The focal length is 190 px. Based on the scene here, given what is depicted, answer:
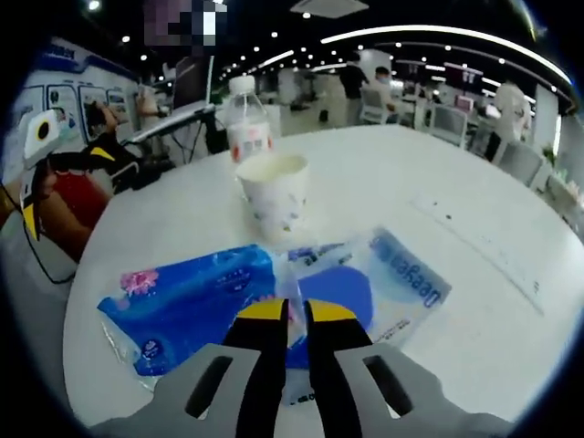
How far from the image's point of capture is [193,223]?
24.5cm

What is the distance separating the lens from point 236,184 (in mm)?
327

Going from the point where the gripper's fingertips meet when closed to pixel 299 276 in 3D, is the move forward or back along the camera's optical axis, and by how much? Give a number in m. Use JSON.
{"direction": "forward", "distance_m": 0.031}

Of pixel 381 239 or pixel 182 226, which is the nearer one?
pixel 381 239

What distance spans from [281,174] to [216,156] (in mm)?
365

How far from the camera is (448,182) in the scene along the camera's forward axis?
29.5cm

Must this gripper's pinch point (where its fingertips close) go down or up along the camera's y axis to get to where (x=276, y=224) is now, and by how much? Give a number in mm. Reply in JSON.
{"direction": "up", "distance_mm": 46}

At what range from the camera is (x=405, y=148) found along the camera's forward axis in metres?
0.46

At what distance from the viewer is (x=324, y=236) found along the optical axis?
208 millimetres

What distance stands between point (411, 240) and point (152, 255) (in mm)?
315

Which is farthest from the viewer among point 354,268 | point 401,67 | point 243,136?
point 401,67

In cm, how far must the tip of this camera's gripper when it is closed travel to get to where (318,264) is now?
4.2

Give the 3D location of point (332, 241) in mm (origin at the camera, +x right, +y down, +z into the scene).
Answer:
(39, 28, 201)

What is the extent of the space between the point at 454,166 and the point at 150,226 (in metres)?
0.67

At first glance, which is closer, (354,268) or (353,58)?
(354,268)

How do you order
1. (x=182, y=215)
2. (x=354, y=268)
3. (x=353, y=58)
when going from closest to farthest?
(x=354, y=268) → (x=182, y=215) → (x=353, y=58)

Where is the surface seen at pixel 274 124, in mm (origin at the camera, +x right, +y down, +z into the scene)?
(-216, -910, 1786)

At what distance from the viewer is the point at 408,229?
0.672 ft

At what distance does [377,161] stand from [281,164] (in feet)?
0.88

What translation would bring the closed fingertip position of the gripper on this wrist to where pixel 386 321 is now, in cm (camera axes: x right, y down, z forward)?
(5.4, 2.1, -1.4)

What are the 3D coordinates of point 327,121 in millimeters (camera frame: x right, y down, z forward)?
(762, -2277, 4293)

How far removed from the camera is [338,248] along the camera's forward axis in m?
0.18

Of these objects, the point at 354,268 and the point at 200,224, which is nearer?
the point at 354,268

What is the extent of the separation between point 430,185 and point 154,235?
459 millimetres

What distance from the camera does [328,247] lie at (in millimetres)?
181

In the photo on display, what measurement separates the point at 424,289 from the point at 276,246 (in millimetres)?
148

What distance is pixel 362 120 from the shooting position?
241.8 centimetres
